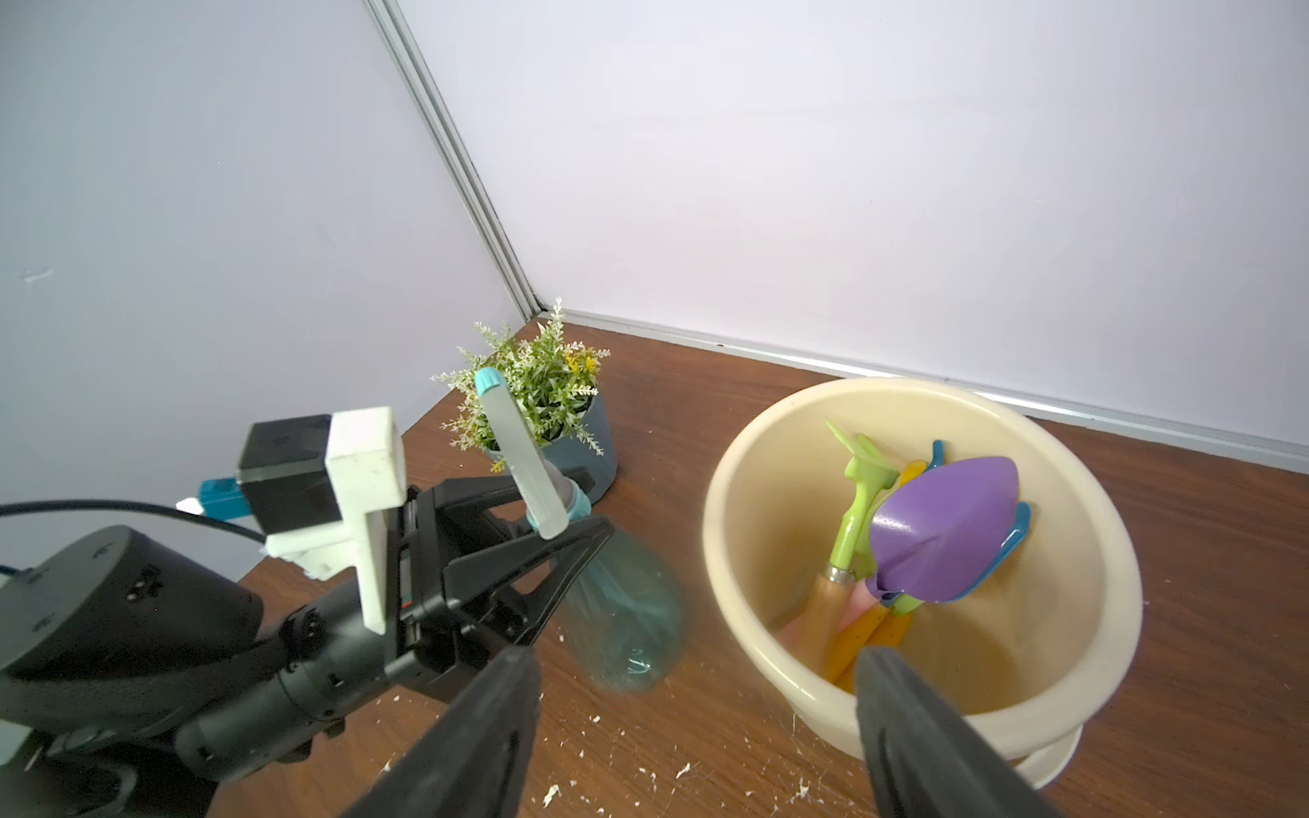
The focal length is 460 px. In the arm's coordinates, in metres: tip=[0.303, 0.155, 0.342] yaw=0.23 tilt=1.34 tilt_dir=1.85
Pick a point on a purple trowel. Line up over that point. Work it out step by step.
Purple trowel: pixel (938, 532)
Where the gripper would land: below the picture
Error right in the picture ≈ 0.133 m
Error up in the picture ≈ 0.140 m
Picture right, in the arm's axes = (cos(yaw), sin(yaw)) = (cos(0.23), sin(0.23)) = (0.974, 0.228)
Picture up, in the arm's axes = (-sin(yaw), cos(yaw)) = (-0.228, 0.974)
Move = error right · picture right + error up · picture up = 0.133 · (0.974, 0.228) + 0.140 · (-0.228, 0.974) = (0.098, 0.167) m
Target = tip + move = (0.303, 0.155) + (0.098, 0.167) = (0.401, 0.322) m
Distance to move = √(0.098² + 0.167²) = 0.194 m
Already lined up (within 0.02 m)? 0.194 ≥ 0.02, so no
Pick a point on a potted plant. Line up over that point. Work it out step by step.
Potted plant: pixel (552, 370)
Where the gripper would land: below the picture
Error right in the picture ≈ -0.160 m
Error up in the picture ≈ 0.336 m
Picture right, in the arm's axes = (cos(yaw), sin(yaw)) = (cos(0.23), sin(0.23)) = (0.974, 0.228)
Picture up, in the arm's axes = (-sin(yaw), cos(yaw)) = (-0.228, 0.974)
Move = error right · picture right + error up · picture up = -0.160 · (0.974, 0.228) + 0.336 · (-0.228, 0.974) = (-0.232, 0.291) m
Target = tip + move = (0.303, 0.155) + (-0.232, 0.291) = (0.071, 0.446) m
Distance to move = √((-0.232)² + 0.291²) = 0.372 m
Already lined up (within 0.02 m)? 0.372 ≥ 0.02, so no
